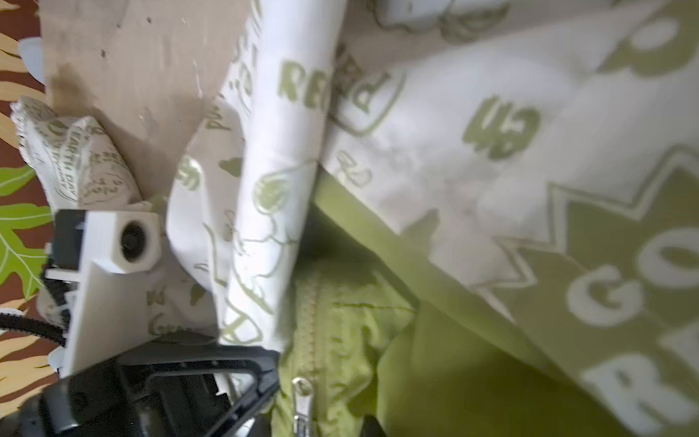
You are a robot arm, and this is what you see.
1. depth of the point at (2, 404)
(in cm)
52.5
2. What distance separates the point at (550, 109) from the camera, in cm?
7.2
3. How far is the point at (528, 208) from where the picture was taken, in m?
0.075
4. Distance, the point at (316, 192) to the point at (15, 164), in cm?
65.7
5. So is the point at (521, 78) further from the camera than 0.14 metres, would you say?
no
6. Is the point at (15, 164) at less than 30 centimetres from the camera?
no
